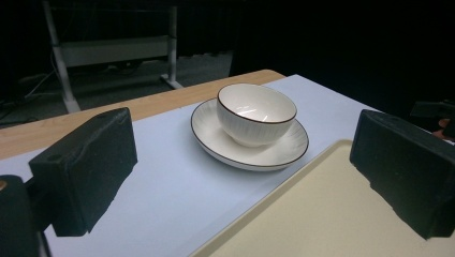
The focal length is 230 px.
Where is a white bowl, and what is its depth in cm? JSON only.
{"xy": [257, 111], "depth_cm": 38.9}
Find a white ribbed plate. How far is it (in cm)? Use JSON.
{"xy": [267, 157], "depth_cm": 34.3}
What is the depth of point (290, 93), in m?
0.560
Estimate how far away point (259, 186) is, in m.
0.302
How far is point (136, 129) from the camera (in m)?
0.361
